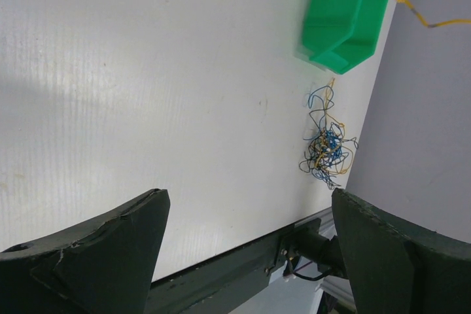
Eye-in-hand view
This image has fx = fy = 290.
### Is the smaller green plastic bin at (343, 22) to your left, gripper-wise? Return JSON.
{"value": false}

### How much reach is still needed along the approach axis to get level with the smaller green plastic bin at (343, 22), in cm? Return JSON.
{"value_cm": 31.4}

